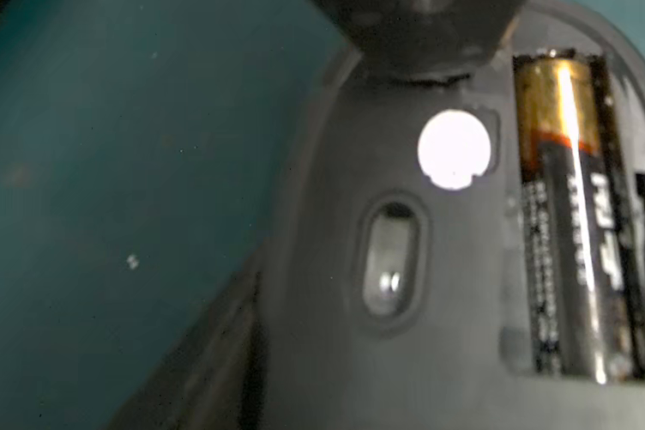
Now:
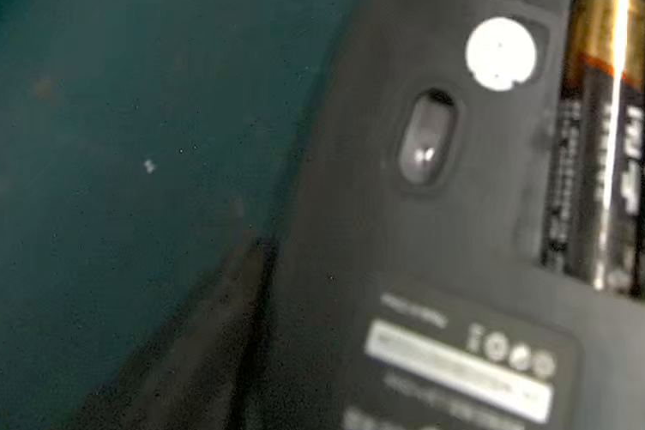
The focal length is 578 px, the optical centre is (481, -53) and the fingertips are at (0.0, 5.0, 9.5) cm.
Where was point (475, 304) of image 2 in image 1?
out of view
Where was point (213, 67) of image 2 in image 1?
[201, 148]
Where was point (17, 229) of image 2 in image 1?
out of view
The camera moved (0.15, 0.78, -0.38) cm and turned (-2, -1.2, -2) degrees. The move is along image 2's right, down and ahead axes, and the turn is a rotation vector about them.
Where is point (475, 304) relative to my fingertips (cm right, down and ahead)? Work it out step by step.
Match in image 1: out of view, so can't triangulate
Estimated depth ≈ 6.5 cm
Right of the camera ≈ -0.1 cm
Down from the camera ≈ 3.8 cm
From the fingertips = (right, down, depth) − fingertips = (-0.1, 3.8, 6.5) − (0.0, 5.0, 9.5) = (-0.1, -1.2, -3.0) cm
Would closing now pinch that exact spot? no
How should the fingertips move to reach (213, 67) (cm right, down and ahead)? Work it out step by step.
Match in image 1: (201, 148)
Lens distortion: small
Corrected for the turn = (201, 148) rotated by (2, 1.2, 2) degrees = (212, 114)
Shift in y = 114 − 67 = 47 px
Pixels from centre = 114 − (-53) = 167 px
Depth = (focal length × move down − pixels from centre × move ahead) / shift = (578 × 0.78 − 167 × (-0.38)) / 47 = (450.84 − (-63.46)) / 47 = 514.3 / 47 = 10.9 cm
Right of the camera ≈ -5.0 cm
Down from the camera ≈ 2.1 cm
From the fingertips = (right, down, depth) − fingertips = (-5.0, 2.1, 10.9) − (0.0, 5.0, 9.5) = (-5.0, -2.9, 1.4) cm
Would closing now pinch that exact spot? no
